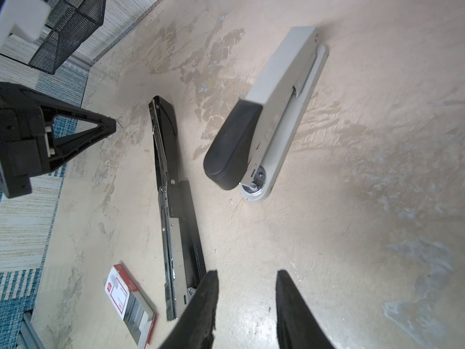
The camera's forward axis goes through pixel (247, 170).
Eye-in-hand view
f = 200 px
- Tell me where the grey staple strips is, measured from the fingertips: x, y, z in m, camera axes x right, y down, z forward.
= [-0.146, 0.125, 0.164]
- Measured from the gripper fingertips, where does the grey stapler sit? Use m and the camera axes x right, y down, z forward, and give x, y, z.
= [0.021, -0.099, 0.061]
